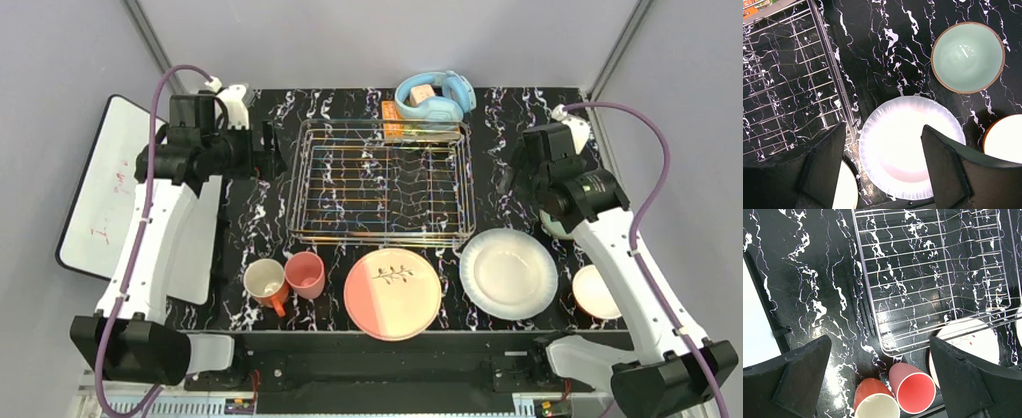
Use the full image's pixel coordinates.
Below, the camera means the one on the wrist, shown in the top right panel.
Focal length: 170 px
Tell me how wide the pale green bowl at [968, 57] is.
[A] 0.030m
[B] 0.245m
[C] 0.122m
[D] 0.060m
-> C
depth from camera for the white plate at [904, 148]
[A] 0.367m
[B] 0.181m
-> A
